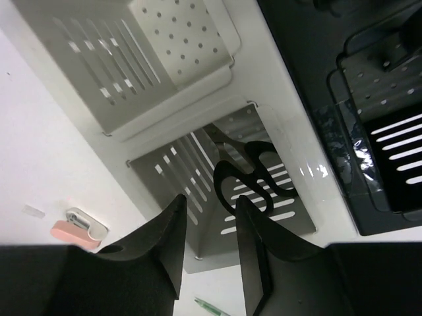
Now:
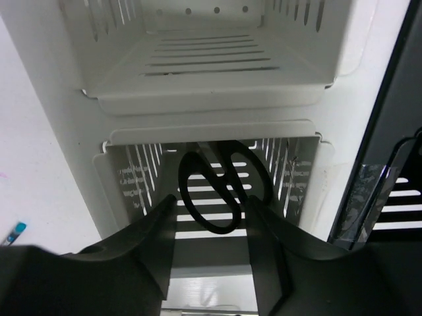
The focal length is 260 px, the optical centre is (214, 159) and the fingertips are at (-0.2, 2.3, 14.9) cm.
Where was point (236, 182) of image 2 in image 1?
[265, 175]
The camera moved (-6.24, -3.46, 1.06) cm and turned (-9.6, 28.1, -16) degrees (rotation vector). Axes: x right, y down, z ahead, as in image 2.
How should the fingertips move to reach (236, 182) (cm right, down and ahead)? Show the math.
Same point in image 1: (265, 175)
Lens distortion: small
Corrected for the turn = (265, 175) rotated by (9.6, -28.1, 16) degrees = (136, 126)
Shift in x = 136 - 236 = -100 px
Pixels from centre = 136 - 214 = -78 px
Depth = (focal length × move right - pixels from centre × move ahead) / shift = (260 × (-6.24) - (-78) × 1.06) / (-100) = (-1622.4 - (-82.68)) / (-100) = -1539.72 / (-100) = 15.4 cm
Right of the camera = (x - centre x) × depth / focal length = (236 - 214) × 15.4 / 260 = 1.3 cm
Down from the camera = (y - centre y) × depth / focal length = (182 - 159) × 15.4 / 260 = 1.4 cm
Offset = (right, down, depth) - fingertips = (1.3, 1.4, 15.4) - (-0.2, 2.3, 14.9) = (1.5, -0.9, 0.5) cm
Between the fingers? maybe
